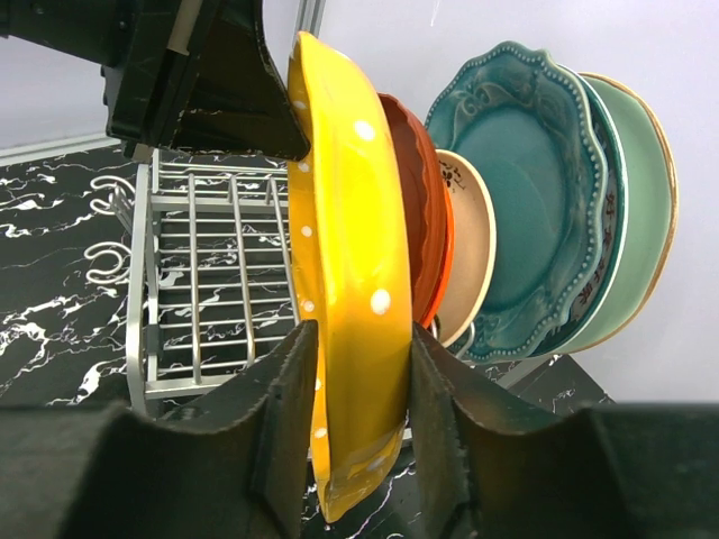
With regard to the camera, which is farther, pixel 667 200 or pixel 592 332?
pixel 592 332

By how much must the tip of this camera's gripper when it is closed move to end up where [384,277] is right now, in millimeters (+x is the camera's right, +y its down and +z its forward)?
(8, -18, -25)

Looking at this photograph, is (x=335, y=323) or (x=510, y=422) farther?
(x=335, y=323)

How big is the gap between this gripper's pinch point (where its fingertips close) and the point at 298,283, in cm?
13.9

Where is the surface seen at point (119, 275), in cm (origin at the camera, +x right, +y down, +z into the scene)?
(-27.8, 0.1, 49.7)

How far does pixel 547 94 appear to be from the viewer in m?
0.241

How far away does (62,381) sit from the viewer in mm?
416

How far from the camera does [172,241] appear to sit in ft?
1.784

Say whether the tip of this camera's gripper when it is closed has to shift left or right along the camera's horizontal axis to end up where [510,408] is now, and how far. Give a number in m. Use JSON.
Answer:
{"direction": "right", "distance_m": 0.027}

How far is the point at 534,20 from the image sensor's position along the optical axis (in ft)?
1.612

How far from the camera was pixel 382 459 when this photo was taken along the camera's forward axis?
0.494 ft

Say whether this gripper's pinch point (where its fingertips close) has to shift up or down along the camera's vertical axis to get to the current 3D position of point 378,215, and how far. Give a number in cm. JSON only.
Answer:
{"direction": "up", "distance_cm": 3.6}

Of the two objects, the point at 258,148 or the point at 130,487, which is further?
the point at 258,148

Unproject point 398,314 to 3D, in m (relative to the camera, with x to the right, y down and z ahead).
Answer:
(0.010, 0.012, 0.126)

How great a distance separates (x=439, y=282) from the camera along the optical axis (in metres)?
0.230

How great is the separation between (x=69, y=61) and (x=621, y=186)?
2.230 feet

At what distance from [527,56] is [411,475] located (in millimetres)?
400

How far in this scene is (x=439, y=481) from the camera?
0.085 meters

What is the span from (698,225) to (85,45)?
53.4 centimetres

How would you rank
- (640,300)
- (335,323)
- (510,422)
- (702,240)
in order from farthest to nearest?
(702,240)
(640,300)
(335,323)
(510,422)

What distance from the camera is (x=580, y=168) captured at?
22.1cm

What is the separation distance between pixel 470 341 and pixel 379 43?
55.1 cm

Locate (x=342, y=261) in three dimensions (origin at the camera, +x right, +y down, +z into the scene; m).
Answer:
(-0.006, -0.004, 0.122)

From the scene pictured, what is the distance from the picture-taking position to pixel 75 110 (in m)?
0.635

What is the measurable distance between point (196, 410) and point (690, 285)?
0.556 meters

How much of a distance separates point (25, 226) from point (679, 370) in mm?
784

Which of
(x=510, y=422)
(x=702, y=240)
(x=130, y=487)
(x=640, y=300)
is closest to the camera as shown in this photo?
(x=130, y=487)
